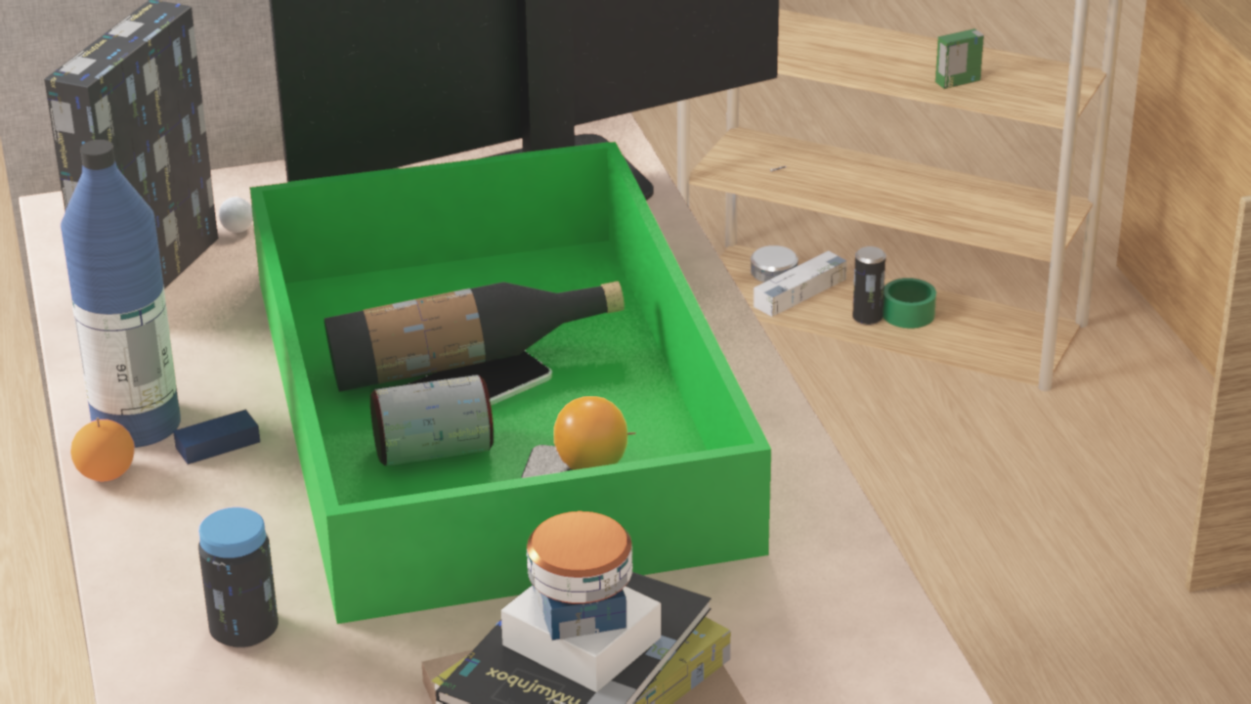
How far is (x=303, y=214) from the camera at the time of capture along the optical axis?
263.7cm

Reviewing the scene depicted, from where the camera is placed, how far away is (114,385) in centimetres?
238.5

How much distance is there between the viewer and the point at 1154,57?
4.192 m

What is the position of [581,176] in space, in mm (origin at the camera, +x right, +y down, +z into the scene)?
(-49, -192, 2693)

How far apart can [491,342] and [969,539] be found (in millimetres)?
1513

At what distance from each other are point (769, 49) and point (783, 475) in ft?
2.314

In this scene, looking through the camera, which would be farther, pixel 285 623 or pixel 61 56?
pixel 61 56

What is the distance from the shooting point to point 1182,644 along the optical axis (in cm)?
358.9

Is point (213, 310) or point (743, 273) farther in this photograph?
point (743, 273)

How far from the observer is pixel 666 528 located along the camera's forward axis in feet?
7.297

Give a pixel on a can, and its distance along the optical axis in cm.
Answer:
(431,420), 235.1 cm

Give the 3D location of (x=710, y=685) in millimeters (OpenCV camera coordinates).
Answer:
(71, 282, 2081)

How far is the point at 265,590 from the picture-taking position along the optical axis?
2143mm

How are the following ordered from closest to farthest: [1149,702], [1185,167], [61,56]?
[61,56] < [1149,702] < [1185,167]

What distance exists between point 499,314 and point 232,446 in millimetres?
296

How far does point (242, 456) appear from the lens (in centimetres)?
241.1

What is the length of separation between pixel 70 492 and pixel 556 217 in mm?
640

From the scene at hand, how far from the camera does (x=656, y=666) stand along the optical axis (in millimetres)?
2036
